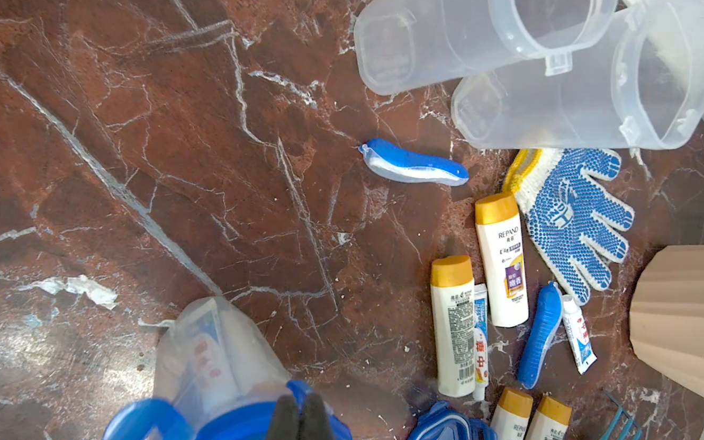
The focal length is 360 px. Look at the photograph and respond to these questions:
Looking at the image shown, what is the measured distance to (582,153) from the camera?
0.418 m

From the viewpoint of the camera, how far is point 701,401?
65.2cm

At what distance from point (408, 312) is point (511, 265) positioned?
0.346ft

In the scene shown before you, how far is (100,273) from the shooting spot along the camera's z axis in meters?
0.211

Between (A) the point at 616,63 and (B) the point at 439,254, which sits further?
(B) the point at 439,254

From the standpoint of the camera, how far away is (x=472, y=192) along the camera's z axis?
1.186 feet

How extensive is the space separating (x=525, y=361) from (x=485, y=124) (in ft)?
0.828

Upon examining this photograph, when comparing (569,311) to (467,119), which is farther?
(569,311)

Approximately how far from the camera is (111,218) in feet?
0.690

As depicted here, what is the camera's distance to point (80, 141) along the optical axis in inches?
7.73

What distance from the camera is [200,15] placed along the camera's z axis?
22.2 centimetres

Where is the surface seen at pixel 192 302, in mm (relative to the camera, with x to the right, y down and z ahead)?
(-115, 55, 242)

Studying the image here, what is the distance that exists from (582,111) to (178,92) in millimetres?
258

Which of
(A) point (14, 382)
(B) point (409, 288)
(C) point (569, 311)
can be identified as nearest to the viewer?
(A) point (14, 382)

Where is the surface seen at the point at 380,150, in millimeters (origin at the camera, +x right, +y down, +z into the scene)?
(21, -52, 288)

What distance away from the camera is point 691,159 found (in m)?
0.545

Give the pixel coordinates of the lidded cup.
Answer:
[212, 363]

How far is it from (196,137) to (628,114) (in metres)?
0.259
